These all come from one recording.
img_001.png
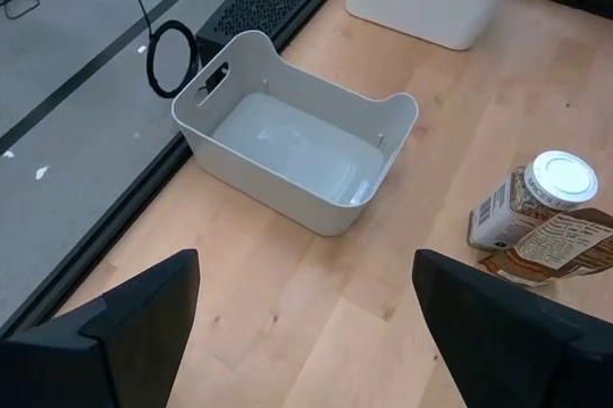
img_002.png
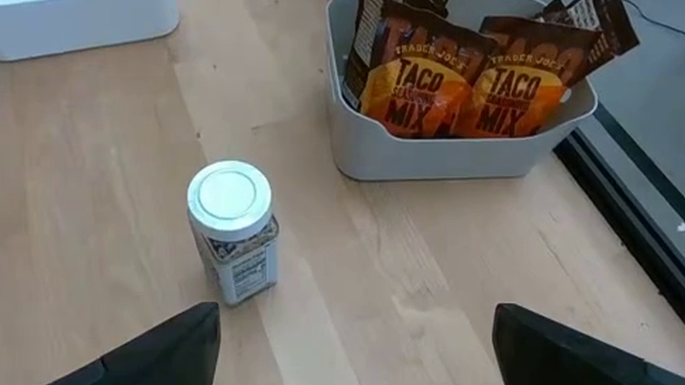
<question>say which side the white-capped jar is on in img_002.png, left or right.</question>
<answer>Left.</answer>
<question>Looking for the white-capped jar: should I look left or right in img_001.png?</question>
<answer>Right.</answer>
